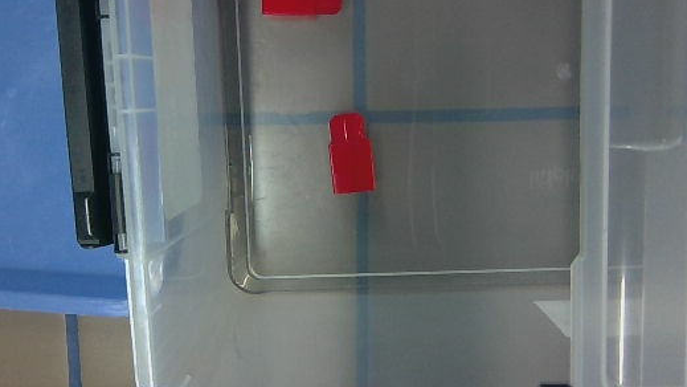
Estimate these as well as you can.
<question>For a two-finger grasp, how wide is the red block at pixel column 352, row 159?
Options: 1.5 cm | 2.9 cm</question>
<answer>2.9 cm</answer>
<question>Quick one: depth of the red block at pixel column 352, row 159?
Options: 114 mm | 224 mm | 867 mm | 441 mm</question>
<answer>441 mm</answer>
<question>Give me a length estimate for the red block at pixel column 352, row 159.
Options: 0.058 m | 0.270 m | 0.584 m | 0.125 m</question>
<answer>0.058 m</answer>
